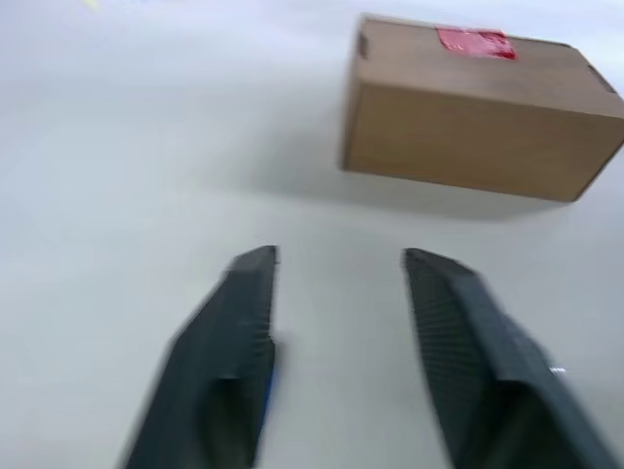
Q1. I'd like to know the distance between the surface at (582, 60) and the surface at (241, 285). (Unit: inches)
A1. That's roughly 10.4 in.

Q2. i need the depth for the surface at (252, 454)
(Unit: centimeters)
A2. Roughly 7.6 cm from the viewpoint.

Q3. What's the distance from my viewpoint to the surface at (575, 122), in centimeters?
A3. Around 20.0 cm.

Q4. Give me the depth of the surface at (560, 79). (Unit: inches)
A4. Somewhere near 8.4 in.

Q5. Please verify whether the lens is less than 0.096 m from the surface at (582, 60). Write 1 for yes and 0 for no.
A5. 0

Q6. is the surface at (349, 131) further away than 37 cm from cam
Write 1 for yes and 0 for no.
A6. 0

